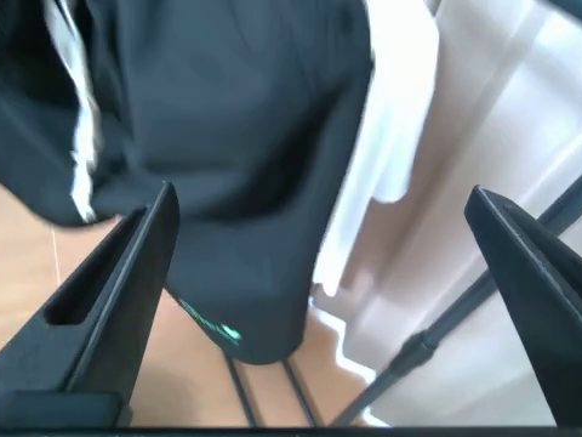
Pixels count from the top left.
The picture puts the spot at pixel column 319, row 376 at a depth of 122 cm.
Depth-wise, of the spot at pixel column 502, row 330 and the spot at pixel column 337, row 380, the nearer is the spot at pixel column 502, row 330.
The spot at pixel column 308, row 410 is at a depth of 115 cm.
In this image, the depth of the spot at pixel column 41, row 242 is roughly 130 cm.
